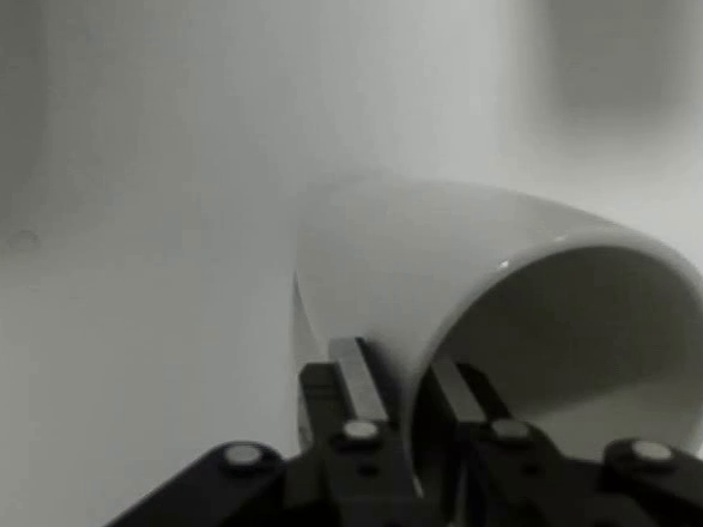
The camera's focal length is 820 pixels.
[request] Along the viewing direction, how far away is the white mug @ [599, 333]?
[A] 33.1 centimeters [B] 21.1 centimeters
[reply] [B]
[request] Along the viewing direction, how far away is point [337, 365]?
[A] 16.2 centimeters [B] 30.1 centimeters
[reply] [A]
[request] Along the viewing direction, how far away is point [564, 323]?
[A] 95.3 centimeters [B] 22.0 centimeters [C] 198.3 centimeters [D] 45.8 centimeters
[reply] [B]
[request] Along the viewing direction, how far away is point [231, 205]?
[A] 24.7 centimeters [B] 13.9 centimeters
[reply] [A]
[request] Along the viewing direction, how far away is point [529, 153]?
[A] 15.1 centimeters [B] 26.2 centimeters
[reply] [B]
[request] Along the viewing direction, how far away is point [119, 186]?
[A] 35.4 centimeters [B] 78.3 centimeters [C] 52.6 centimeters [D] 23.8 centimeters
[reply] [D]
